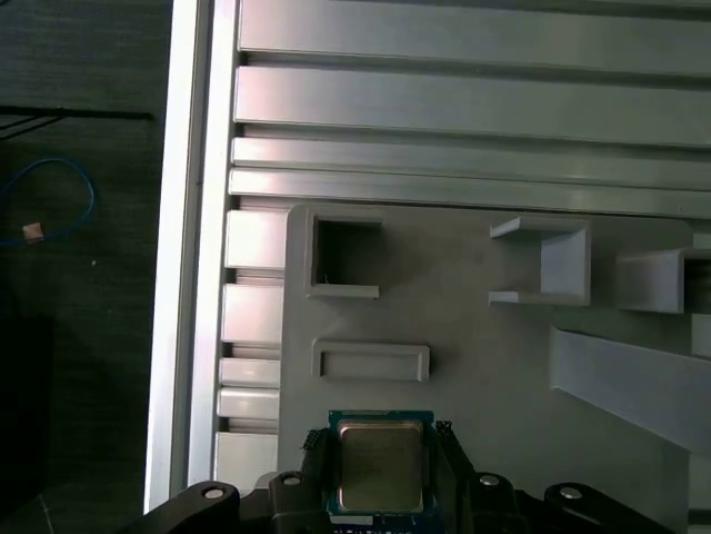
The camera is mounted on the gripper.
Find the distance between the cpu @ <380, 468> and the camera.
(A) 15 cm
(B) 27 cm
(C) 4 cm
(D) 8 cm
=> A
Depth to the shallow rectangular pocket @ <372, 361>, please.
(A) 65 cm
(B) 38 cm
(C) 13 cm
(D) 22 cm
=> D
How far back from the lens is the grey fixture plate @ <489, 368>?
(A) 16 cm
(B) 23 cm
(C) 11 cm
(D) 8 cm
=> B
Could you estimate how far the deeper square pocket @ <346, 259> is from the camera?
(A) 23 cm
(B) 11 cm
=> A
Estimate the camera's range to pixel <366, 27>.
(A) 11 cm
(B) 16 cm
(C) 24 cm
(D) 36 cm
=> C
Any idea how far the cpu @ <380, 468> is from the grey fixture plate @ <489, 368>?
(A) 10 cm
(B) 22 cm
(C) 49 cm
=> A
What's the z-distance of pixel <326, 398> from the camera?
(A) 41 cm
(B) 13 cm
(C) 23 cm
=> C
